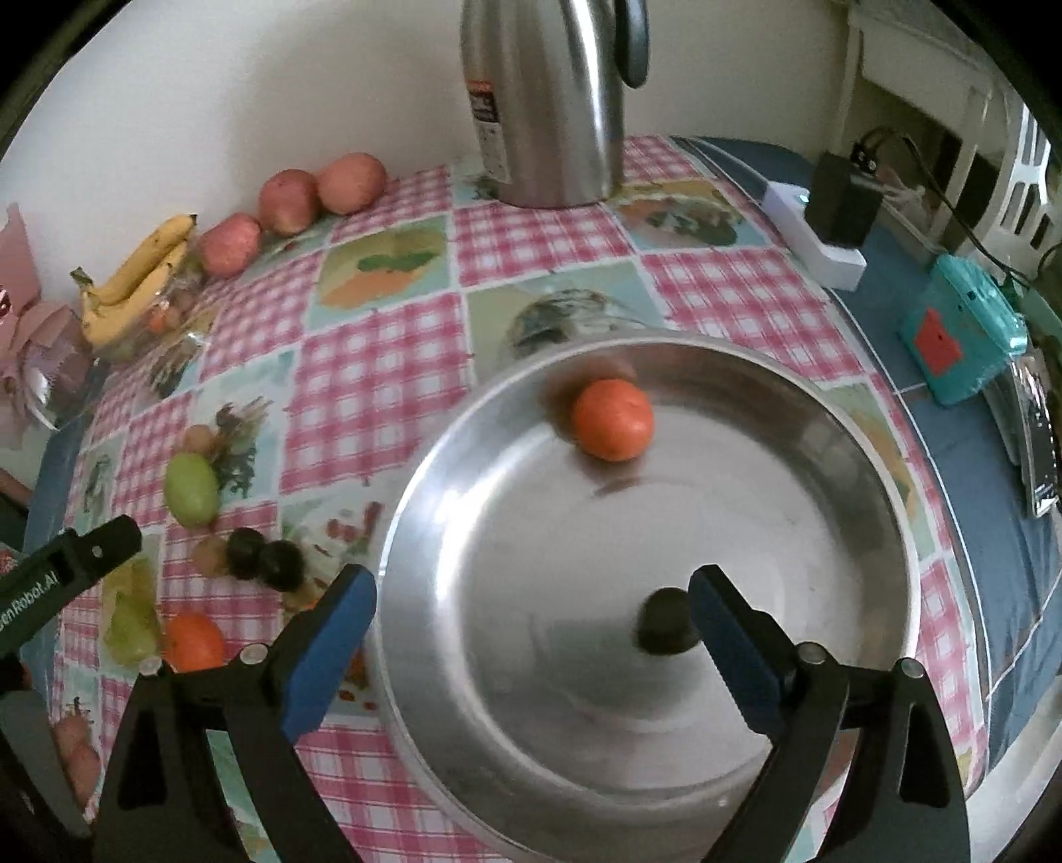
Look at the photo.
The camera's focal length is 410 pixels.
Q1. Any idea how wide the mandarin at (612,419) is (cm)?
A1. 3.7

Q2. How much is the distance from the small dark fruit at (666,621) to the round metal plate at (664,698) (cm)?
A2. 3.9

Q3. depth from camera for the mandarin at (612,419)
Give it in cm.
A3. 16.6

